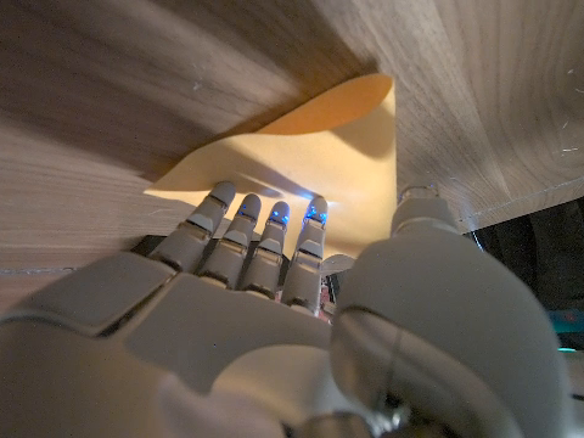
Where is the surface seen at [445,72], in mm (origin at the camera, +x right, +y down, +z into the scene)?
(61, -54, 113)

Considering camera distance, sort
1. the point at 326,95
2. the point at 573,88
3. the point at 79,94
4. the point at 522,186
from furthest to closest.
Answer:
the point at 522,186 > the point at 573,88 > the point at 326,95 > the point at 79,94

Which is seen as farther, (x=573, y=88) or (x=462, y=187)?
(x=462, y=187)

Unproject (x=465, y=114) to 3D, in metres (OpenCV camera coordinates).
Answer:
(0.088, -0.049, 0.144)

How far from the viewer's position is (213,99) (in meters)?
0.096

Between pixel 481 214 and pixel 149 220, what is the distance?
404mm

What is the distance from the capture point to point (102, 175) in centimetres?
11.7

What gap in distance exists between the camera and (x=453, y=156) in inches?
7.38

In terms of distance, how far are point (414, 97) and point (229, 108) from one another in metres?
0.080

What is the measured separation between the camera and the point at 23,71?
71 millimetres

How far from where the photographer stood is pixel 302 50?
88 mm

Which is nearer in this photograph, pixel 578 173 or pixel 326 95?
pixel 326 95

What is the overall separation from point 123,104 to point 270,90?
0.163 ft

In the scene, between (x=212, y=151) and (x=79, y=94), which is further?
(x=212, y=151)

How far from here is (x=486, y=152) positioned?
0.641 ft

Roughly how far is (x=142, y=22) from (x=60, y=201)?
0.101 metres

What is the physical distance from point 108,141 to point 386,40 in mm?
104

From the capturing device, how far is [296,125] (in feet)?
0.360

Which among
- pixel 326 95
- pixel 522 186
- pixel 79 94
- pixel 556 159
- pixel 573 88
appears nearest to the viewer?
pixel 79 94

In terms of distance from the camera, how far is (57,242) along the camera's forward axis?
161 millimetres

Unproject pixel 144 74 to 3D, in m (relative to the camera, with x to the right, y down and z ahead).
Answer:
(-0.045, -0.040, 0.081)

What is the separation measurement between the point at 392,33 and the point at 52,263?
24.1cm

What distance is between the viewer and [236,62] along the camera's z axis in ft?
0.281
